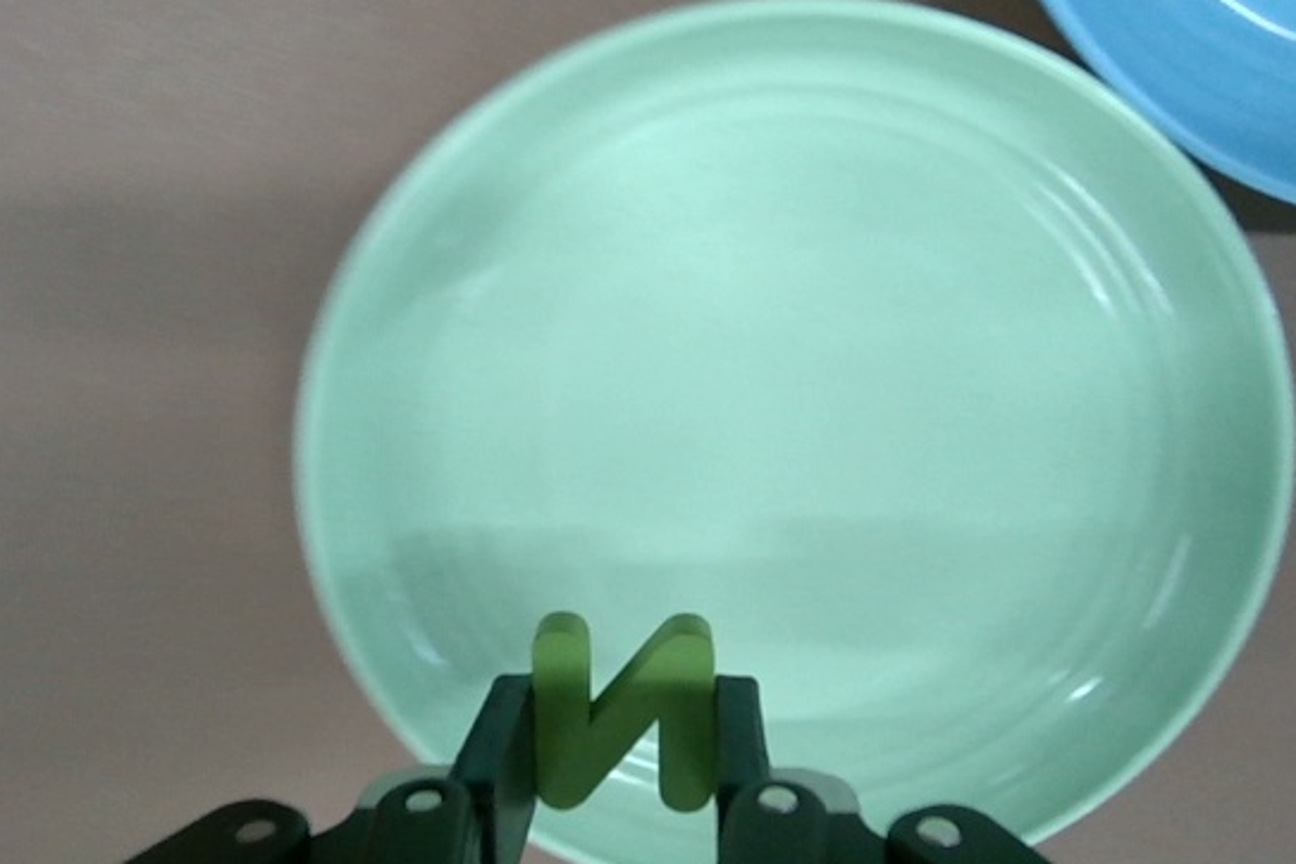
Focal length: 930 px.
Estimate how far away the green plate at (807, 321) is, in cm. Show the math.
Physical size ≈ 18.8 cm
Edge pixels: (318, 329), (1291, 473)
Size in the image = √((1291 − 318)² + (473 − 329)²) = 984 px
Depth = focal length × physical size ÷ size in the image = 930 × 18.8 ÷ 984 = 17.8 cm
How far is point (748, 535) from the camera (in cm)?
21.1
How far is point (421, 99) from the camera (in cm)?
18.8
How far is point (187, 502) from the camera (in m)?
0.219
